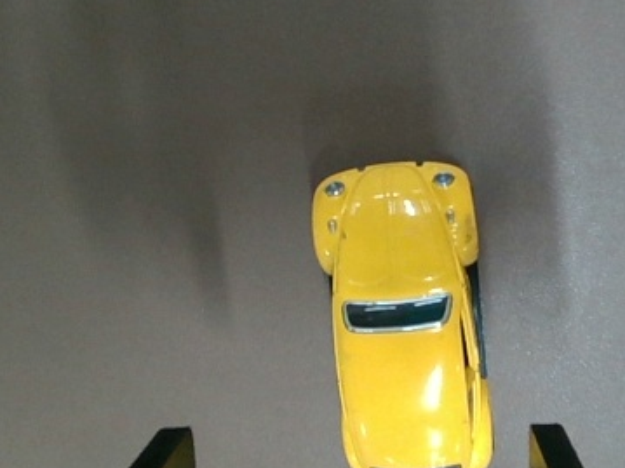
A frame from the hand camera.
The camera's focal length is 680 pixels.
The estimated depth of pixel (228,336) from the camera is 23.0 cm.
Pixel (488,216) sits 20.3 cm from the camera.
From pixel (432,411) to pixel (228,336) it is 7.9 cm.
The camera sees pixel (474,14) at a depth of 19.0 cm.
